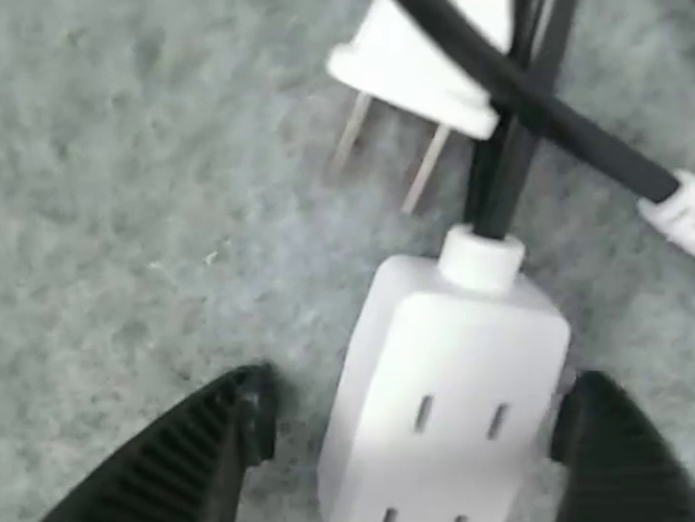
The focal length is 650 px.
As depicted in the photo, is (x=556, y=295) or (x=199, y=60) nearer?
(x=199, y=60)

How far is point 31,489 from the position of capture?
4.82 inches

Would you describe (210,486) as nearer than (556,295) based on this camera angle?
Yes

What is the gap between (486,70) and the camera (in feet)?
0.310

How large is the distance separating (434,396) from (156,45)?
0.066 m

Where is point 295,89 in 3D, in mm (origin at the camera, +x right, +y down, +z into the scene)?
(-8, -26, 98)

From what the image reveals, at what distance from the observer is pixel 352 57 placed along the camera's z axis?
93 mm

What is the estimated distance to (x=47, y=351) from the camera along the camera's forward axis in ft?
0.363

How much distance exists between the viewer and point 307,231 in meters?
0.108

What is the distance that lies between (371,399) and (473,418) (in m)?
0.017

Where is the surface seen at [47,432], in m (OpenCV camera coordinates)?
(-0.054, 0.031, 0.117)

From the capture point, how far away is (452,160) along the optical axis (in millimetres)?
106

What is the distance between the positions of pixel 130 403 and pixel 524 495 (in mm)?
83

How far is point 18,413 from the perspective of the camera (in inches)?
4.53

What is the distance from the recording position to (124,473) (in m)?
0.091

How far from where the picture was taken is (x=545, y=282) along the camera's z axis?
0.118 meters

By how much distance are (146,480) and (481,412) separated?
0.052m

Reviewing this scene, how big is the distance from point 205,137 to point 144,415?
53mm

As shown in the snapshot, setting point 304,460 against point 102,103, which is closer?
point 102,103

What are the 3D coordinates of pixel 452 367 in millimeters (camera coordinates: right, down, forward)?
(16, 16, 101)

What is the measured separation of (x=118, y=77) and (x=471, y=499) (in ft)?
0.288
